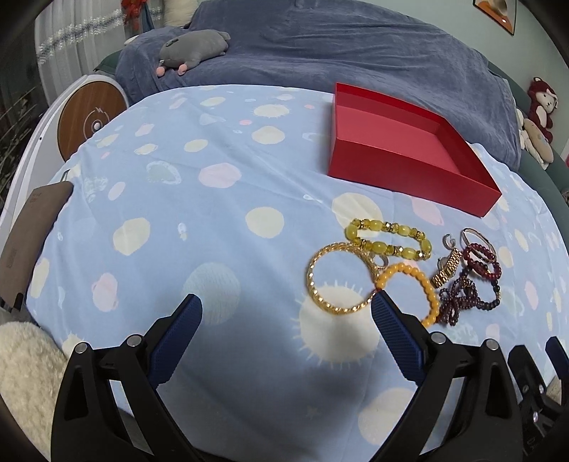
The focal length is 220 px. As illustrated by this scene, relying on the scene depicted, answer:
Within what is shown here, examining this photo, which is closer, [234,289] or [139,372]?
[139,372]

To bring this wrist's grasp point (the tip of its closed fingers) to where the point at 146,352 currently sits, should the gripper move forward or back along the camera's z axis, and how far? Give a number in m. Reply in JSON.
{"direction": "back", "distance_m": 0.070}

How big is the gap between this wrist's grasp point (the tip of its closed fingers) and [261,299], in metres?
0.03

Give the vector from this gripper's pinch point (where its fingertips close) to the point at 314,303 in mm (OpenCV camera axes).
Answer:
(21, 17, 18)

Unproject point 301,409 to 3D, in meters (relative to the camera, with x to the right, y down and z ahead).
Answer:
(0.011, 0.112, 0.103)

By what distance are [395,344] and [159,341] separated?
3.89 inches

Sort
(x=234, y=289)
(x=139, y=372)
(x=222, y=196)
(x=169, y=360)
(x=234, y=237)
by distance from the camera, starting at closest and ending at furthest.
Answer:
(x=139, y=372)
(x=169, y=360)
(x=234, y=289)
(x=234, y=237)
(x=222, y=196)

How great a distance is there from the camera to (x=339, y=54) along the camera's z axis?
0.86 metres

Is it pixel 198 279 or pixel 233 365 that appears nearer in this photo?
pixel 233 365

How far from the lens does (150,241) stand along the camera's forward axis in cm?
17.0

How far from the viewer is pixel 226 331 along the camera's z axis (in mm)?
133

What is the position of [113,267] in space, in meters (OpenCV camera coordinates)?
(-0.154, 0.033, 0.151)

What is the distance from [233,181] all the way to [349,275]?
14.6 centimetres

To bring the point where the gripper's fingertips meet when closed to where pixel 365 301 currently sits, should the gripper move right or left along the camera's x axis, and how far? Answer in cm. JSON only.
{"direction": "right", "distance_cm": 6.0}

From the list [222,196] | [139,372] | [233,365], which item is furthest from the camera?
[222,196]

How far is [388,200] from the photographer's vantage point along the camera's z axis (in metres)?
0.22

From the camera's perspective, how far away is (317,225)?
0.19m

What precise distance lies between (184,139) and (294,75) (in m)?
0.69

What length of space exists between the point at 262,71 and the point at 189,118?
63.7 cm

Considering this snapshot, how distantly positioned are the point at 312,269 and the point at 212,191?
12.5 centimetres

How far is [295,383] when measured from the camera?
4.50 inches

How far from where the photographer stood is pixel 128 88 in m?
0.73

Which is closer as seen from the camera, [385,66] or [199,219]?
[199,219]

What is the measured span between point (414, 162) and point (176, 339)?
0.792 ft

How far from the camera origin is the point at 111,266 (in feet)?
0.49

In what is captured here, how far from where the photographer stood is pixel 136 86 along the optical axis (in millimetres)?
732

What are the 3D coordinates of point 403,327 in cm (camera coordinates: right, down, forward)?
(4.9, 4.0, 7.5)
